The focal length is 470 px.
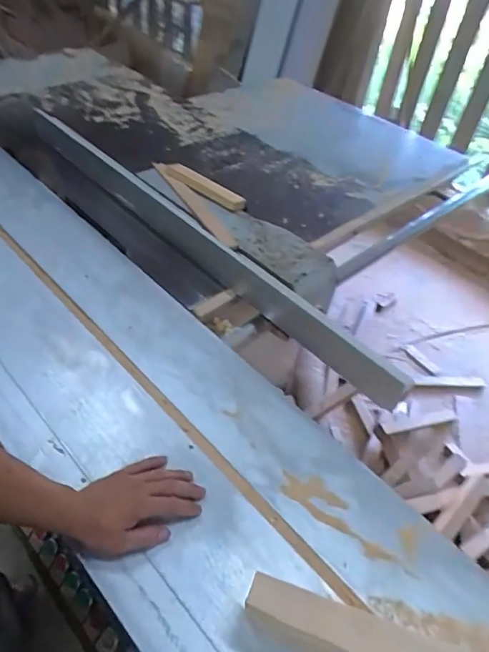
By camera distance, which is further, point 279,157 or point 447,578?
point 279,157

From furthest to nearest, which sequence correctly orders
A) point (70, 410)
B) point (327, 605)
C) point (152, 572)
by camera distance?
1. point (70, 410)
2. point (152, 572)
3. point (327, 605)

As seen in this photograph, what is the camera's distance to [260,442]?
0.701 metres

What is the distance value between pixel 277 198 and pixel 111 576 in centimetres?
96.1

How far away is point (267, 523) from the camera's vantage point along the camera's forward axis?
625mm

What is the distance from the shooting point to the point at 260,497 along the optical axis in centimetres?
64.8

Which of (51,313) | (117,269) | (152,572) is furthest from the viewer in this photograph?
(117,269)

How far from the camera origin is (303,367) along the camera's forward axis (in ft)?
5.806

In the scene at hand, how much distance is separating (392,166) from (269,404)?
901 mm

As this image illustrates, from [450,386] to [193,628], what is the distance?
159.7 centimetres

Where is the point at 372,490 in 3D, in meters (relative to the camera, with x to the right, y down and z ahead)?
(0.182, 0.234, 0.668)

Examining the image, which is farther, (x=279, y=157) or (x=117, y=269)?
(x=279, y=157)

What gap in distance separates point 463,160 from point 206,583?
4.453 ft

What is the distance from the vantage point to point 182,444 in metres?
0.688

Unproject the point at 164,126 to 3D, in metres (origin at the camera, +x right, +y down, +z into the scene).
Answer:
(-0.238, -0.595, 1.403)

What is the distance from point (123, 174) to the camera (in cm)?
107.8

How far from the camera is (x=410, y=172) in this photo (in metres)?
1.323

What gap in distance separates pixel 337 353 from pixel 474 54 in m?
1.901

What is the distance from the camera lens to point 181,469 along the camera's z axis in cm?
65.2

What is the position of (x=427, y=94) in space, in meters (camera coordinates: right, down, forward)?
(0.926, -1.171, 2.369)

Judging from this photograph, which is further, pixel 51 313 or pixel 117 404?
pixel 51 313

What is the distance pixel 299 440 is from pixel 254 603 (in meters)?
0.273

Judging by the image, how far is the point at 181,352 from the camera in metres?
0.791
